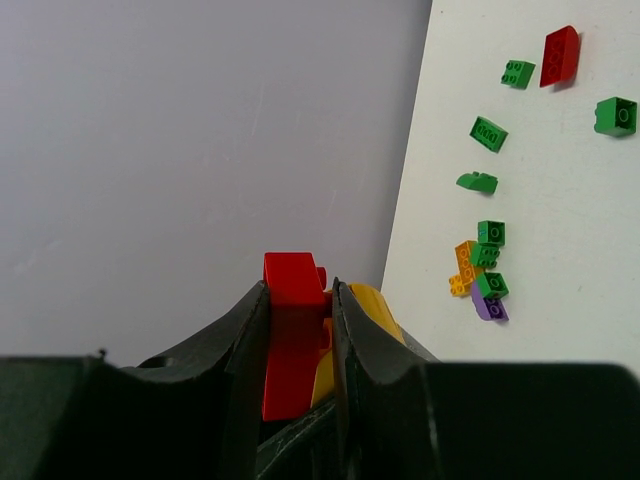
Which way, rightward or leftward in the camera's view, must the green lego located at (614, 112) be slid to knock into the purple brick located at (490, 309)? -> leftward
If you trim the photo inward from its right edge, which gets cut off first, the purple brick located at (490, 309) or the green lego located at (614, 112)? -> the green lego
